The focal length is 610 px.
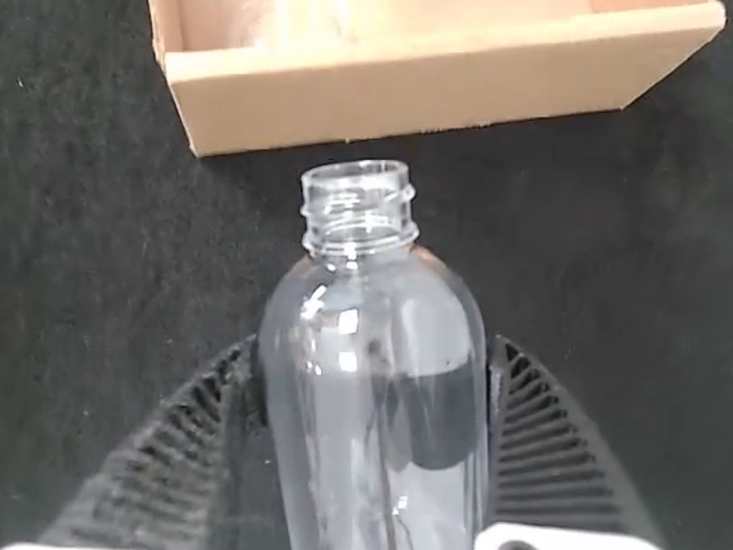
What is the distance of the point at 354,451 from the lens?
0.11 m

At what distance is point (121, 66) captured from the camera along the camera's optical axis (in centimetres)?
20.7

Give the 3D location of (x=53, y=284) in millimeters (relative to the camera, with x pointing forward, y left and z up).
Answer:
(188, 98, -3)

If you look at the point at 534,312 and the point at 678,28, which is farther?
the point at 534,312

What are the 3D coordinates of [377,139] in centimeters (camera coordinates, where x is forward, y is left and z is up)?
(21.3, -0.4, 4.7)

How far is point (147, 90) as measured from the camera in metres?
0.21

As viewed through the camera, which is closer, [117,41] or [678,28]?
[678,28]

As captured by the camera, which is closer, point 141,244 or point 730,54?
point 141,244

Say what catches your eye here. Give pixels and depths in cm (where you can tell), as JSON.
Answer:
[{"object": "cardboard box", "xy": [436, 80], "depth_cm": 17.6}, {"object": "clear bottle", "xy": [375, 371]}]

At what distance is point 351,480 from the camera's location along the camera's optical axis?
11.5 cm

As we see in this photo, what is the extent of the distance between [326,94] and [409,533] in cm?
11.7

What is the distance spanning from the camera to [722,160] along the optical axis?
0.23 metres

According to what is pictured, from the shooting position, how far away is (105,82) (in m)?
0.21

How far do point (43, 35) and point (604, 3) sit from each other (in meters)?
0.19

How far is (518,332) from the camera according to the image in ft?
0.67

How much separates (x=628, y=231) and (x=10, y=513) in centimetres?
21.6

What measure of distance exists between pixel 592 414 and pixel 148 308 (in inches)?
5.79

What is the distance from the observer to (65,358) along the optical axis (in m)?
0.18
